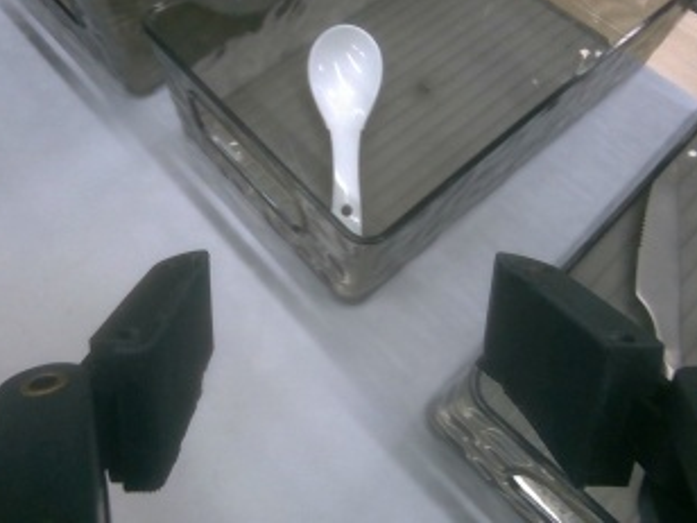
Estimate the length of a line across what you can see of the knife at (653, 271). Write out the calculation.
Physical size: about 2.2 cm
Endpoints: (637, 271), (680, 271)
Size in the image = 680 - 637 = 43 px
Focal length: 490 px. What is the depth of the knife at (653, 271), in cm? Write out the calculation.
Depth = focal length * physical size / size in the image = 490 * 2.2 / 43 = 25.1 cm
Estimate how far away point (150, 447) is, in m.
0.070
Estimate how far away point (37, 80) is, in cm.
30.5
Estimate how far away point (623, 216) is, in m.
0.262
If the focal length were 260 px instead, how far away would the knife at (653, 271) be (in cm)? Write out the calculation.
Depth = focal length * physical size / size in the image = 260 * 2.2 / 43 = 13.3 cm
